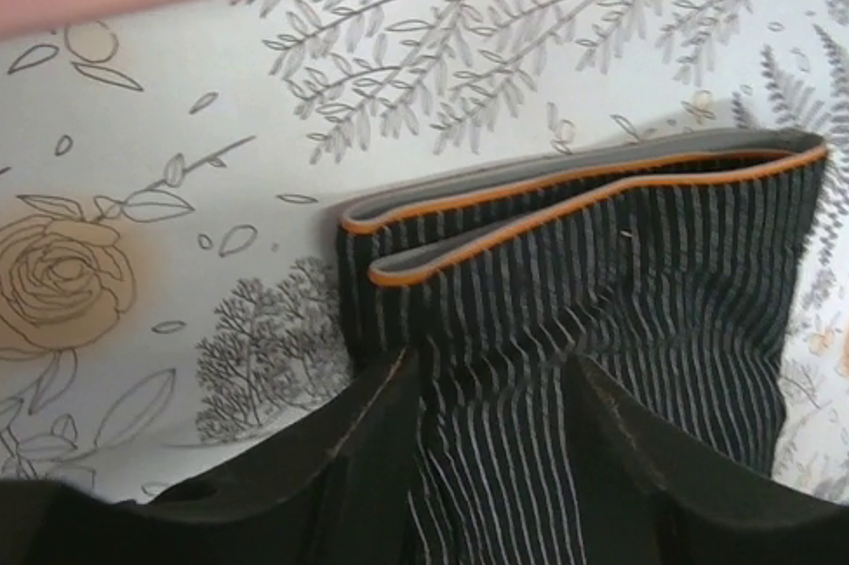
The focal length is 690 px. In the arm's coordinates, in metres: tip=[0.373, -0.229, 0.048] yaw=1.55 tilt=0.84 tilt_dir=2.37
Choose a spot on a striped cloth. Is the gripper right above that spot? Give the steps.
Striped cloth: at (646, 259)
Going straight down, the gripper lands at: (450, 345)
Offset right in the image: about 0.063 m
Offset up in the image: about 0.011 m
Image right, in the arm's axes = (cos(yaw), sin(yaw)) = (cos(1.55), sin(1.55)) = (0.021, 1.000)
Image up, in the arm's axes = (-sin(yaw), cos(yaw)) = (-1.000, 0.021)
Move = offset right * image right + offset up * image up = 0.063 * (0.021, 1.000) + 0.011 * (-1.000, 0.021) = (-0.010, 0.063) m
Goal = tip + move = (0.373, -0.229) + (-0.010, 0.063) = (0.363, -0.166) m
Distance to move = sqrt((-0.010)^2 + 0.063^2) = 0.064 m
Lined up (within 0.02 m)? 0.064 >= 0.02, so no
